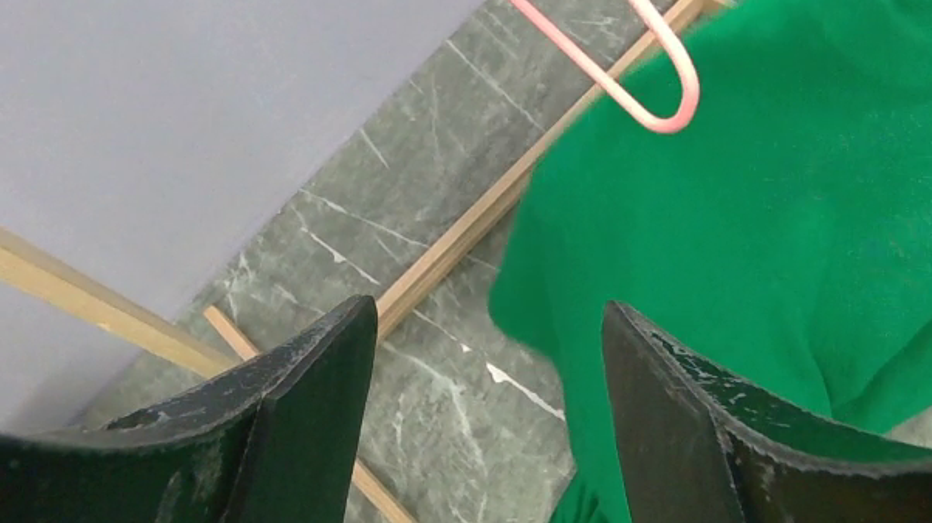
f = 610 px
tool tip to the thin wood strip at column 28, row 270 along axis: 74mm
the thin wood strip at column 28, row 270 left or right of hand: left
